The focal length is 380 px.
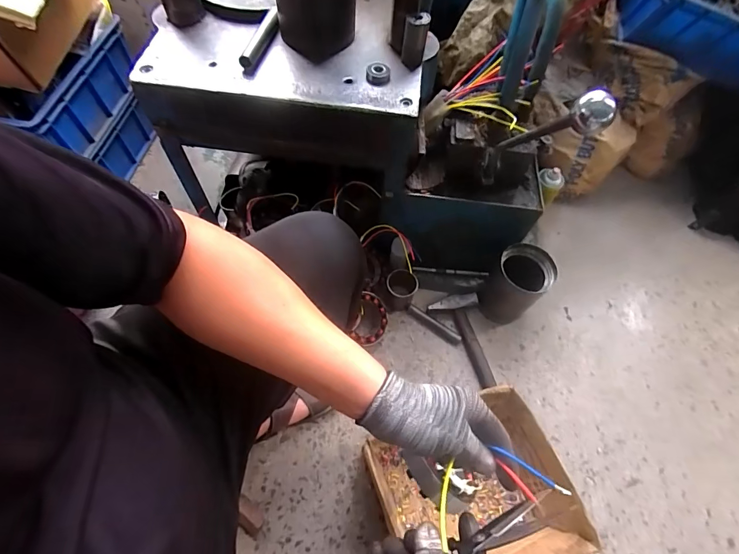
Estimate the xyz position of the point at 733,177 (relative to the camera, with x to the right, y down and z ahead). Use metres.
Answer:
(0.941, -0.256, 0.983)

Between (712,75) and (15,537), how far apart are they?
57.92 inches

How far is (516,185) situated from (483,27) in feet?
1.030

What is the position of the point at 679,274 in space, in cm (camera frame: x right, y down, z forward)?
(80.6, -0.7, 98.7)

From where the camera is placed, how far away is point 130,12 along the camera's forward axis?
1194 millimetres

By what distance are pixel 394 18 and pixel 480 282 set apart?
0.594m

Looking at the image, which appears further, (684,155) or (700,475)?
(684,155)

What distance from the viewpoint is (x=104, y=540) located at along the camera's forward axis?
0.251m

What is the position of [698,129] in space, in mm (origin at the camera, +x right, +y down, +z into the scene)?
(943, -422, 1091)

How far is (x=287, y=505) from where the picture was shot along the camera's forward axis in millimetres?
713

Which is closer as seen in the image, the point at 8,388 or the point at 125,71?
the point at 8,388

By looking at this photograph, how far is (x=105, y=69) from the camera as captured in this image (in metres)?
0.916

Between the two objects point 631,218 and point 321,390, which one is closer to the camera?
point 321,390

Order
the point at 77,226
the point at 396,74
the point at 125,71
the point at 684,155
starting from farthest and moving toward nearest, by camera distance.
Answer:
the point at 684,155, the point at 125,71, the point at 396,74, the point at 77,226

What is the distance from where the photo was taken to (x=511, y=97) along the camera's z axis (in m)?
0.654

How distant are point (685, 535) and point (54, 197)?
1.094 meters

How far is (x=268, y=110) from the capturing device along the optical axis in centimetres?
61.6

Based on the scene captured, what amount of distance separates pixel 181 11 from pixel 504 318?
0.865m

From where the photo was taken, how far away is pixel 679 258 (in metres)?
1.007

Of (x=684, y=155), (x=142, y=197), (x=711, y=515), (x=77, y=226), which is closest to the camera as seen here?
(x=77, y=226)

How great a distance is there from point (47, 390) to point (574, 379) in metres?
0.929

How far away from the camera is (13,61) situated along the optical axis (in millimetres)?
719

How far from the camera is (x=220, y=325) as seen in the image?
1.175 feet
